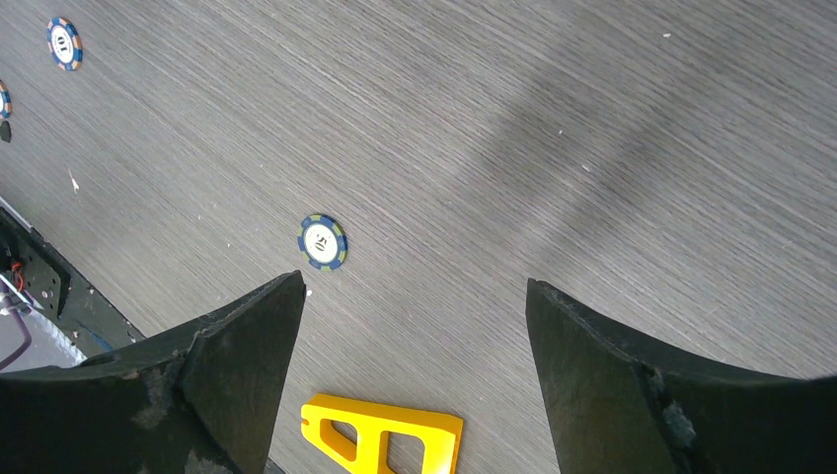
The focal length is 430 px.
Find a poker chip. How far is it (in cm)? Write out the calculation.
Pixel: (324, 244)
Edges: (322, 214), (322, 270)
Span in the image = 270 - 214 = 56 px
Actual span ≈ 3.9 cm
Depth = focal length · actual span / span in the image = 430 · 3.9 / 56 = 29.9 cm
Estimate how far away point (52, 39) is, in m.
0.350
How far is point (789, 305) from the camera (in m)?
0.191
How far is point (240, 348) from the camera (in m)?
0.100
